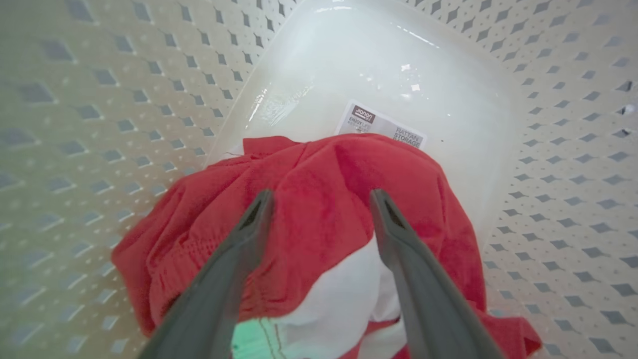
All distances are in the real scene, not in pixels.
Prompt: What's the length of the vector from the spot at <438, 142> to the spot at <524, 303>?
Response: The distance is about 10 centimeters.

Prompt: Guess how far the spot at <518, 271> is from the lens.
Response: Close to 13 centimeters.

Prompt: Depth of the spot at <491, 280> from the viewer?
Response: Looks like 14 centimeters.

Prompt: Estimate, in the real 3D scene, the distance from the spot at <459, 162> to the spot at <518, 271>.
Response: 7 centimeters or so.

Prompt: How far is the spot at <524, 303> from me, looking through this camera?
Response: Its depth is about 12 centimeters.

Prompt: In this picture, how far from the camera is the spot at <478, 210>?
Response: About 16 centimeters from the camera.

Prompt: Tell me the distance between the camera and the spot at <503, 170>.
Response: That's 16 centimeters.

Prompt: What's the straight distance from the spot at <503, 170> over to the spot at <491, 280>?
Response: Somewhere around 7 centimeters.

